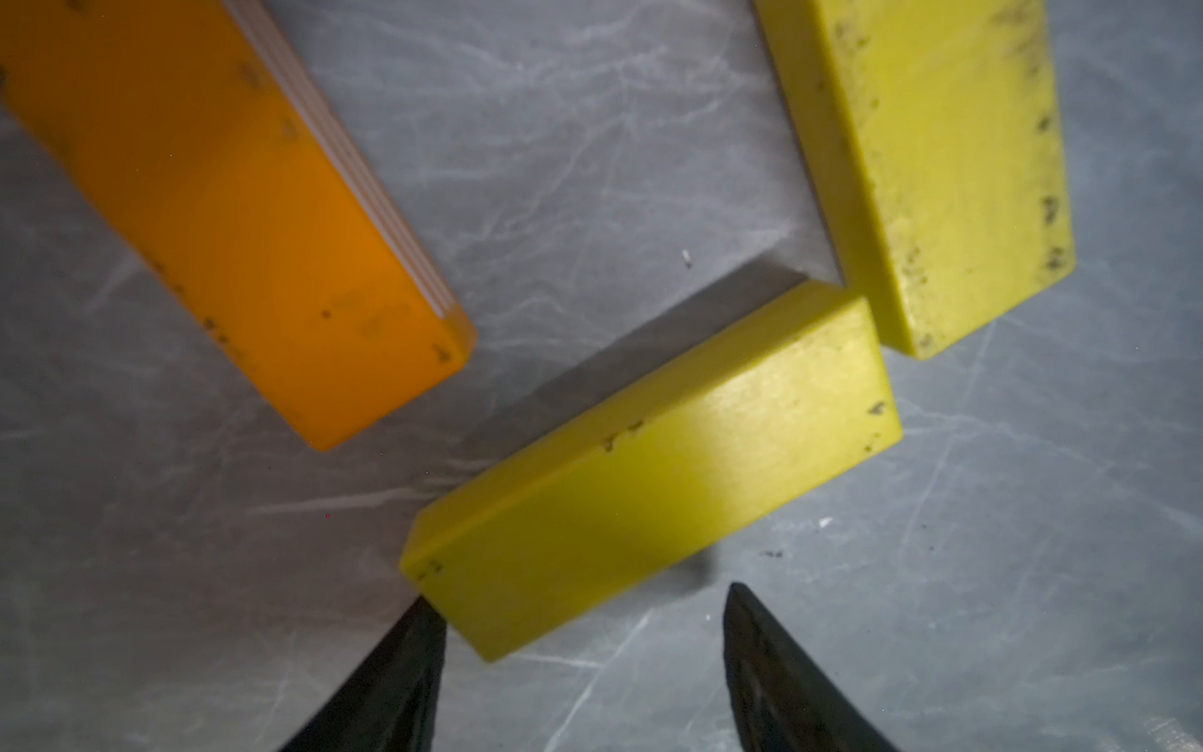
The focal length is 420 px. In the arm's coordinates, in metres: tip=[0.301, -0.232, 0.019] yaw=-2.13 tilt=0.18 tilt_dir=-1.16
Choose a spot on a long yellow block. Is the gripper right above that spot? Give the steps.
Long yellow block: at (938, 163)
Where the gripper would land: (587, 592)
Gap right in the image ≈ 0.051 m
Gap up in the image ≈ 0.085 m
Image right, in the arm's axes = (cos(yaw), sin(yaw)) = (cos(-2.13), sin(-2.13)) = (-0.531, -0.848)
Image up, in the arm's axes = (-sin(yaw), cos(yaw)) = (0.848, -0.531)
Move = gap right × image right + gap up × image up = 0.051 × (-0.531, -0.848) + 0.085 × (0.848, -0.531) = (0.045, -0.088) m
Goal = tip + move = (0.301, -0.232) + (0.045, -0.088) = (0.346, -0.320) m
Distance to move = √(0.045² + (-0.088)²) = 0.099 m
Lined up (within 0.02 m)? 0.099 ≥ 0.02, so no
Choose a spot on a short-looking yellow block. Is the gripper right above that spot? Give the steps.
Short-looking yellow block: at (651, 470)
Where the gripper would land: (587, 592)
Gap right in the image ≈ 0.011 m
Gap up in the image ≈ 0.040 m
Image right, in the arm's axes = (cos(yaw), sin(yaw)) = (cos(-2.13), sin(-2.13)) = (-0.531, -0.848)
Image up, in the arm's axes = (-sin(yaw), cos(yaw)) = (0.848, -0.531)
Move = gap right × image right + gap up × image up = 0.011 × (-0.531, -0.848) + 0.040 × (0.848, -0.531) = (0.028, -0.031) m
Goal = tip + move = (0.301, -0.232) + (0.028, -0.031) = (0.329, -0.263) m
Distance to move = √(0.028² + (-0.031)²) = 0.042 m
Lined up (within 0.02 m)? 0.042 ≥ 0.02, so no
